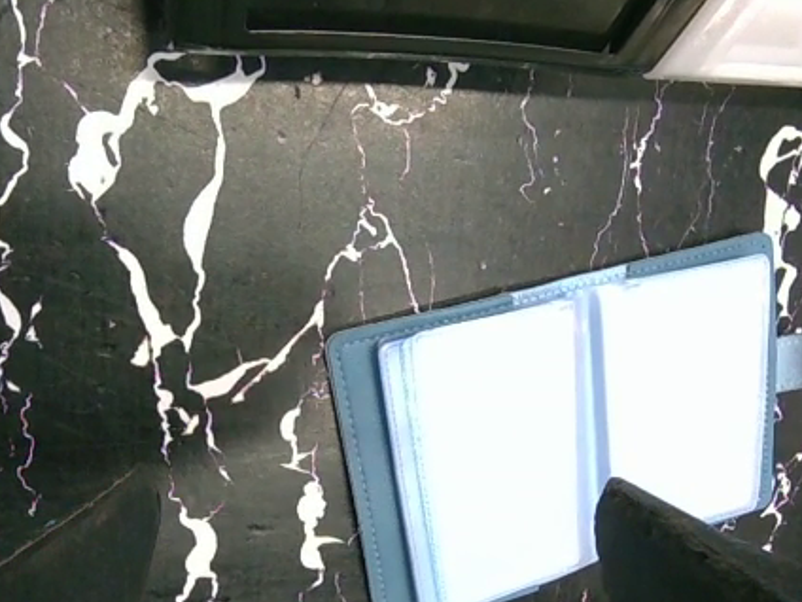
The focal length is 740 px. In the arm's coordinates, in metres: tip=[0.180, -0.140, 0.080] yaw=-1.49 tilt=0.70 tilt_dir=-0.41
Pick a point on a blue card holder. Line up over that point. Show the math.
Blue card holder: pixel (371, 358)
Spot straight below the gripper: (288, 405)
Gap right in the picture: about 0.023 m
Gap up in the picture: about 0.012 m
Picture right, in the arm's axes = (cos(yaw), sin(yaw)) = (cos(-1.49), sin(-1.49)) = (0.081, -0.997)
Picture up, in the arm's axes = (-sin(yaw), cos(yaw)) = (0.997, 0.081)
Move = gap right * picture right + gap up * picture up = 0.023 * (0.081, -0.997) + 0.012 * (0.997, 0.081) = (0.014, -0.022) m
Goal = tip + move = (0.180, -0.140) + (0.014, -0.022) = (0.194, -0.162) m
Distance to move = sqrt(0.014^2 + (-0.022)^2) = 0.026 m
Lined up to begin with (within 0.02 m)? 0.026 >= 0.02, so no
